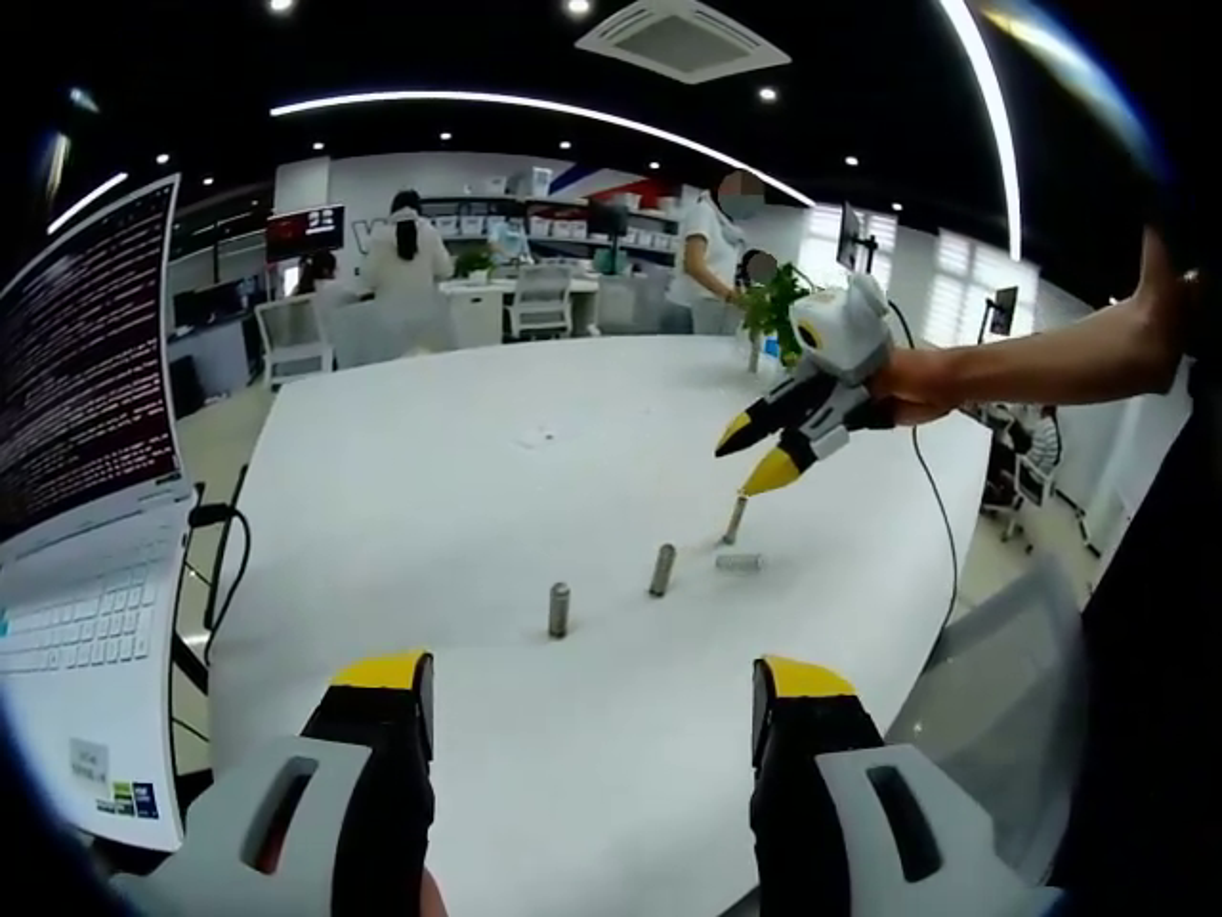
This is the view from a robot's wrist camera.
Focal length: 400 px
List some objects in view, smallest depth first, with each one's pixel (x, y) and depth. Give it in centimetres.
1. silver metal cylinder: [560, 597]; 29.1 cm
2. silver metal cylinder: [665, 560]; 34.7 cm
3. silver metal cylinder: [728, 562]; 40.4 cm
4. white desk: [545, 520]; 45.2 cm
5. green potted plant: [768, 304]; 80.8 cm
6. white office chair: [296, 344]; 160.9 cm
7. white desk: [478, 308]; 269.2 cm
8. white office chair: [617, 297]; 281.6 cm
9. white office chair: [541, 304]; 294.8 cm
10. green potted plant: [476, 262]; 313.4 cm

